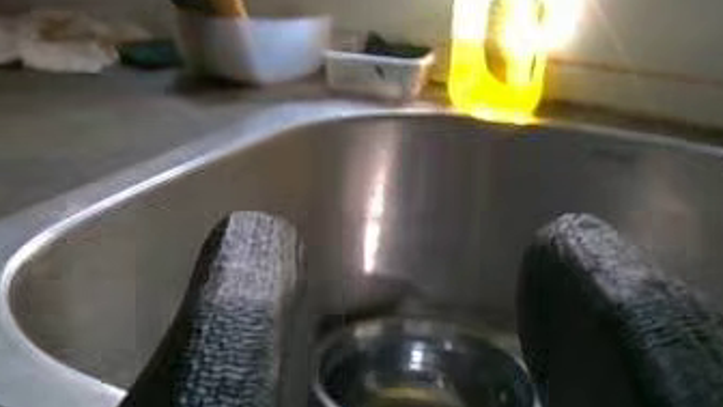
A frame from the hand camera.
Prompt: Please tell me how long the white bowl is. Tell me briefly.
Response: The maximum extent of the white bowl is roughly 116 mm.

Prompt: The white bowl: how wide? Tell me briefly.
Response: A grasp on the white bowl requires a jaw opening of about 53 mm.

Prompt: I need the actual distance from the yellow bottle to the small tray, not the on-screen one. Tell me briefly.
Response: Going straight from the yellow bottle to the small tray covers 98 mm.

